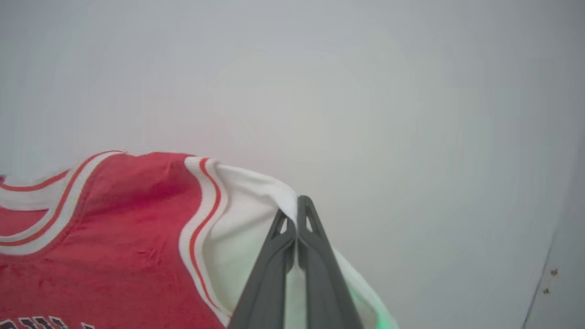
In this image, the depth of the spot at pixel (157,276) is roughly 18.5 centimeters.
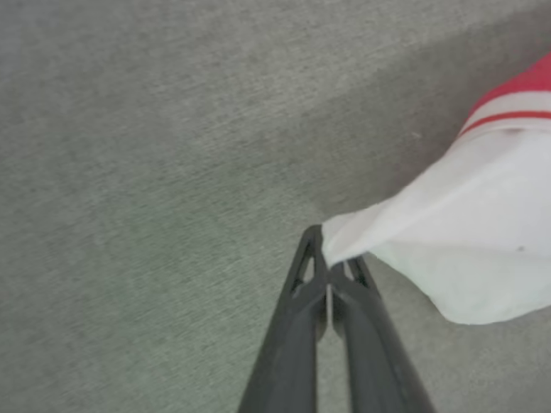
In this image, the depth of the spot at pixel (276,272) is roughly 16.3 centimeters.
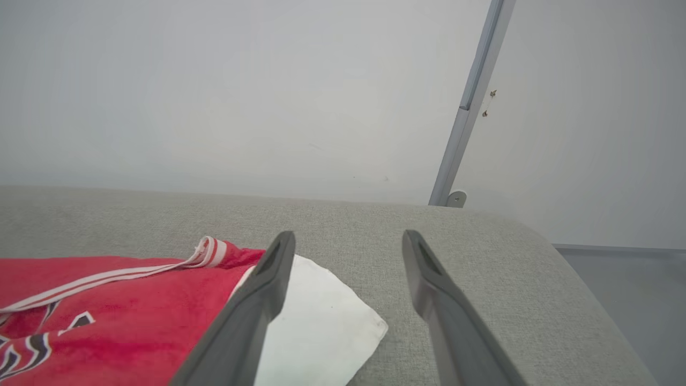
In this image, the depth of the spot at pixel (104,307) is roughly 19.0 centimeters.
